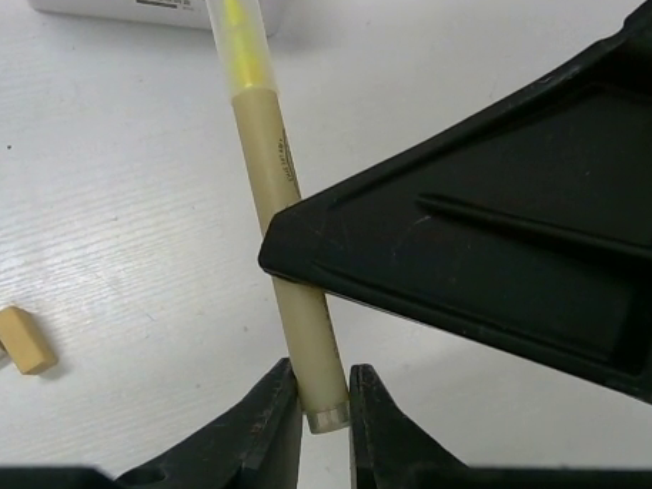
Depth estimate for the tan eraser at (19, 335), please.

26.5 centimeters

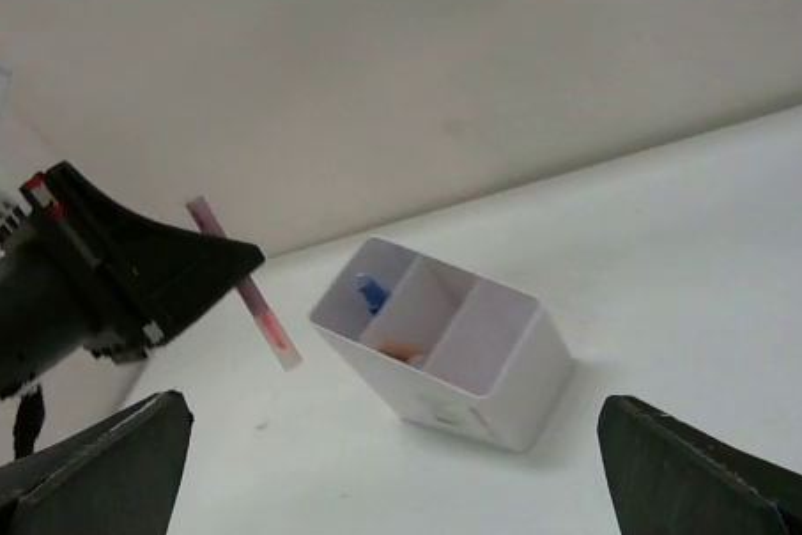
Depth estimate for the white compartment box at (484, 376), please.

51.0 centimeters

